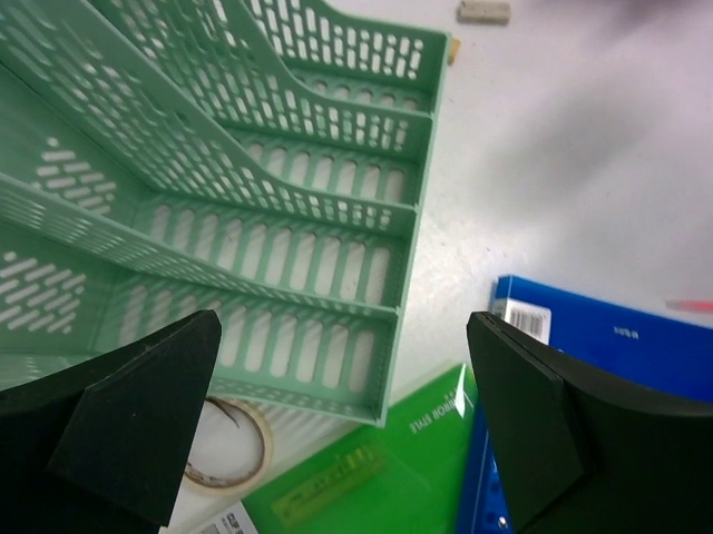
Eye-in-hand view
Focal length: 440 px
**Question:** Range to the tape roll at pixel (227, 446) (millimetres)?
**Answer:** 374

**Question:** Is the gap between the camera and the spot at pixel (436, 217) smaller than 200 millimetres? True or false?
**Answer:** false

**Question:** distance camera the spot at pixel (546, 329)
Report lengths in millimetres.
**Answer:** 380

